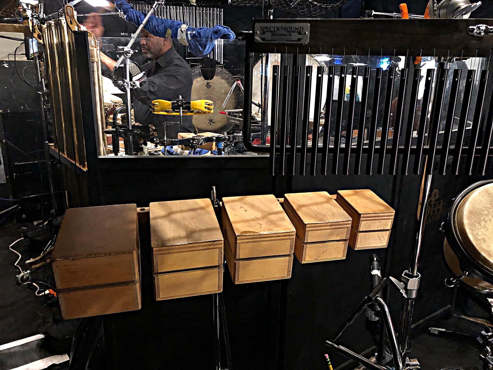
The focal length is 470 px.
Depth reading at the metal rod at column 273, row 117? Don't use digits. eighty-eight centimetres
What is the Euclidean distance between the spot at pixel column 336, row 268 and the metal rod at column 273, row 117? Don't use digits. sixty-seven centimetres
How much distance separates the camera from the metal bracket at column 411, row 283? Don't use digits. ninety-nine centimetres
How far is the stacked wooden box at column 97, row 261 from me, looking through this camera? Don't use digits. ninety-one centimetres
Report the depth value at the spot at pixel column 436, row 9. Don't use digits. ninety centimetres
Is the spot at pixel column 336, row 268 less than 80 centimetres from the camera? no
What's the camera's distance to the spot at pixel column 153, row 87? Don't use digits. one hundred sixteen centimetres
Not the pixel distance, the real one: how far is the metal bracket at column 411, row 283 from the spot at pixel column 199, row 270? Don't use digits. forty-five centimetres
